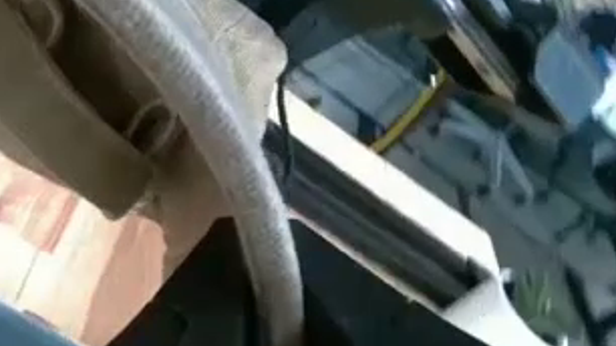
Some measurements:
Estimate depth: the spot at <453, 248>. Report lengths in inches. About 29.0 inches.
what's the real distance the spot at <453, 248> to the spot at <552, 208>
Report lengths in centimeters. About 344.0 centimeters.
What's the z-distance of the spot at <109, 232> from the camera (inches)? About 16.0 inches.
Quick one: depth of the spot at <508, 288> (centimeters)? About 57.9 centimeters.
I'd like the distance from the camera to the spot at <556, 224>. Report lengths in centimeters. About 390.1 centimeters.
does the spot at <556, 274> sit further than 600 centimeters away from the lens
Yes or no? No.
